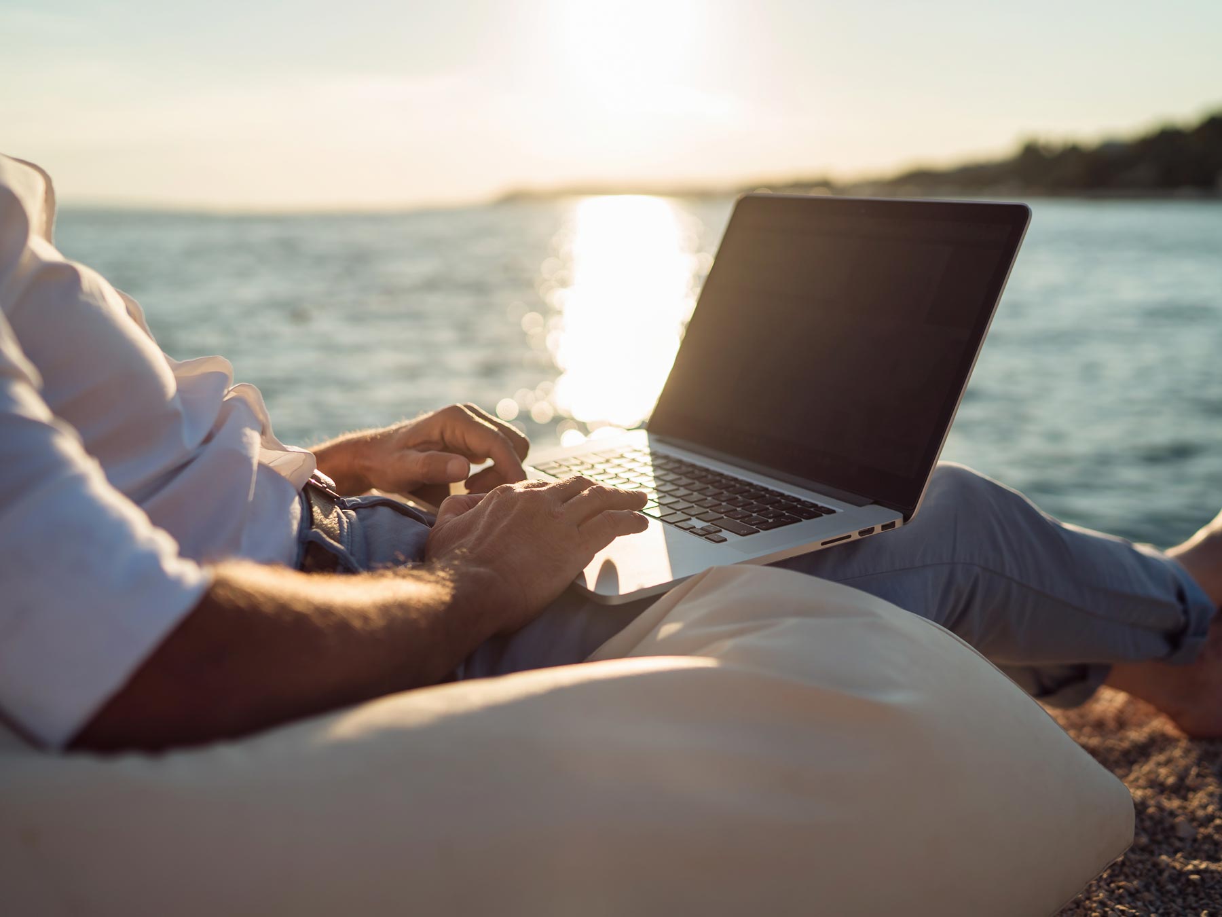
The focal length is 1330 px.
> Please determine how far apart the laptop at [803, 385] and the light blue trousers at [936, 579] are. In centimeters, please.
19.8
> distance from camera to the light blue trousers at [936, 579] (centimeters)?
90.4
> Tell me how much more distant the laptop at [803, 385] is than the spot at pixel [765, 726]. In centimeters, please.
35.5
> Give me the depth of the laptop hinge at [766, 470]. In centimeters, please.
102.9
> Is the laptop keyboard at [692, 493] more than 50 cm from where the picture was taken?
yes
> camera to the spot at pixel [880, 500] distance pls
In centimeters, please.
93.5
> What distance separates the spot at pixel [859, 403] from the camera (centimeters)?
97.9
